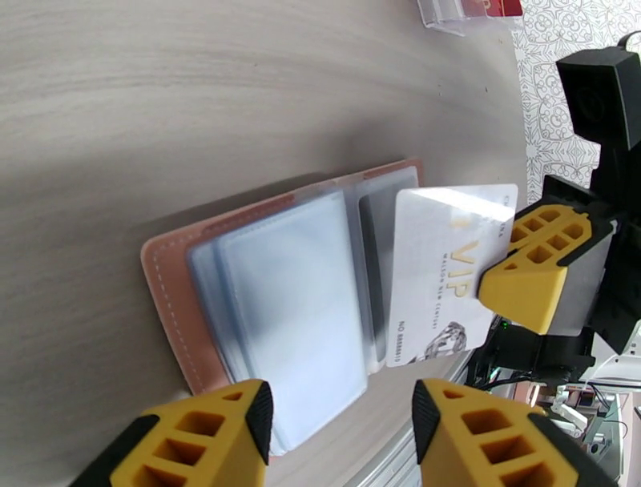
Seen from the camera, point (260, 250) lies at a depth of 0.101 metres.
Checking point (516, 181) against point (554, 172), the farther from the camera turns out to be point (554, 172).
The z-distance from the camera to point (365, 240) is 0.145 metres.
The 3D distance between point (554, 172) and point (333, 459) comes to 0.677 metres.
Of point (333, 459) and point (475, 242), the lower depth value goes to point (475, 242).
Seen from the camera, point (437, 179) lies at a depth of 0.228 metres.
The distance from point (260, 250) to point (437, 179) is 0.165 metres.
